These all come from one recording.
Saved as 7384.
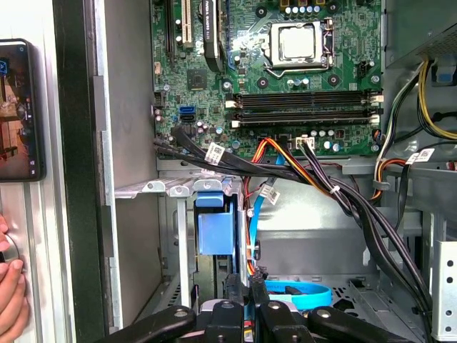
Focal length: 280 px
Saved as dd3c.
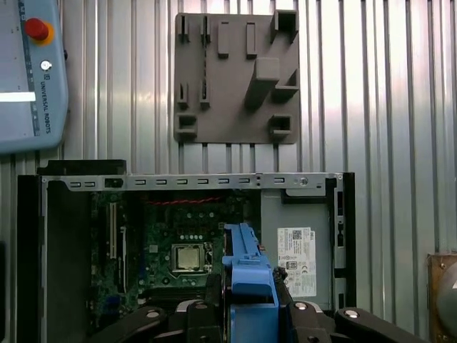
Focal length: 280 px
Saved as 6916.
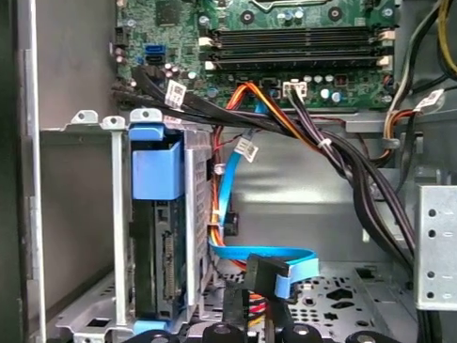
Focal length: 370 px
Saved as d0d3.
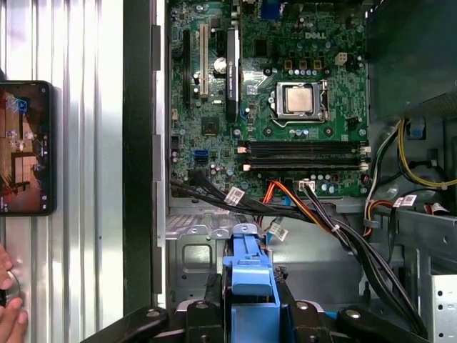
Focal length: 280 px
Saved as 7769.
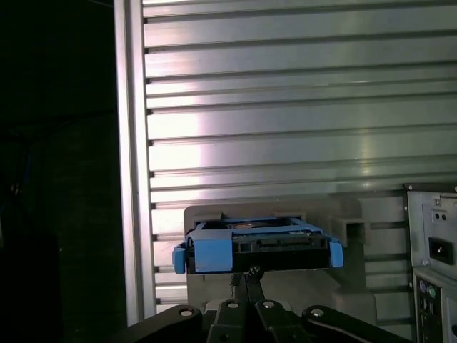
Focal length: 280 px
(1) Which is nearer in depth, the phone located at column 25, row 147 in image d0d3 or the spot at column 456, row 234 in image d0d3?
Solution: the spot at column 456, row 234 in image d0d3
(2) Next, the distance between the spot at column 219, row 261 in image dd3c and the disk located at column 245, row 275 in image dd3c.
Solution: 340 millimeters
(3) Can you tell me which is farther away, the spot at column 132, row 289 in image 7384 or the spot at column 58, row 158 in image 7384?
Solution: the spot at column 58, row 158 in image 7384
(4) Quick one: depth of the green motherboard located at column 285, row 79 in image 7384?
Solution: 302 millimeters
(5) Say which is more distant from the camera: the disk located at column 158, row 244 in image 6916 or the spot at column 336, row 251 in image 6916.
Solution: the spot at column 336, row 251 in image 6916
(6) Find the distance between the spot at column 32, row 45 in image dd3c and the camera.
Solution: 427 millimeters
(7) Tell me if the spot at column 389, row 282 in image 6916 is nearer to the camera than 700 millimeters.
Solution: yep
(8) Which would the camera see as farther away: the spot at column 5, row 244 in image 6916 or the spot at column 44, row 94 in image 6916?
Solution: the spot at column 44, row 94 in image 6916
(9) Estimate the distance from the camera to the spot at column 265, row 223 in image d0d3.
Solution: 302 millimeters
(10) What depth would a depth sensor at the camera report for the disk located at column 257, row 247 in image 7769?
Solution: 197 millimeters
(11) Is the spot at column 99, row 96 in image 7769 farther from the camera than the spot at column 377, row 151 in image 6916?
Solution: yep
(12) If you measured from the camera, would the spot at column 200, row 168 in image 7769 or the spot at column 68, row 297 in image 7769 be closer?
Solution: the spot at column 200, row 168 in image 7769
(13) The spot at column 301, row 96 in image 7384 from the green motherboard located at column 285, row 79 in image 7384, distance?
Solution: 26 millimeters
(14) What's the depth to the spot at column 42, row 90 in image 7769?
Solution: 1187 millimeters
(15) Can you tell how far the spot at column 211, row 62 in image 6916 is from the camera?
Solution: 305 millimeters
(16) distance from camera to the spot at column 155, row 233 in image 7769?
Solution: 352 millimeters
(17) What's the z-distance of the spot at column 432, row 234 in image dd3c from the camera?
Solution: 481 millimeters
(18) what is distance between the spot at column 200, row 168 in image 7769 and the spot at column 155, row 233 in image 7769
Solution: 99 millimeters
